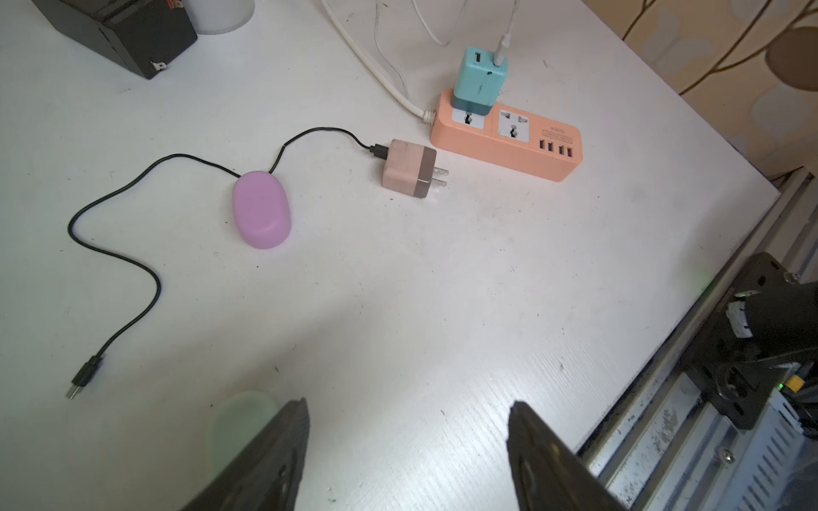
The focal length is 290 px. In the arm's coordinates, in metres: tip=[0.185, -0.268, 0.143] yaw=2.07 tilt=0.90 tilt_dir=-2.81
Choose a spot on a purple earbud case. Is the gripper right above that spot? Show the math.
Purple earbud case: at (261, 209)
Going straight down, the gripper lands at: (371, 401)
Gap right in the picture ≈ -0.094 m
Gap up in the picture ≈ 0.128 m
Picture right, in the arm's axes = (cos(yaw), sin(yaw)) = (cos(2.07), sin(2.07)) = (-0.479, 0.878)
Picture up, in the arm's axes = (-sin(yaw), cos(yaw)) = (-0.878, -0.479)
Move = gap right × picture right + gap up × picture up = -0.094 × (-0.479, 0.878) + 0.128 × (-0.878, -0.479) = (-0.067, -0.144) m
New position = tip + move = (0.185, -0.268) + (-0.067, -0.144) = (0.118, -0.412) m
Distance to move = √((-0.067)² + (-0.144)²) = 0.159 m
Lined up (within 0.02 m)? 0.159 ≥ 0.02, so no
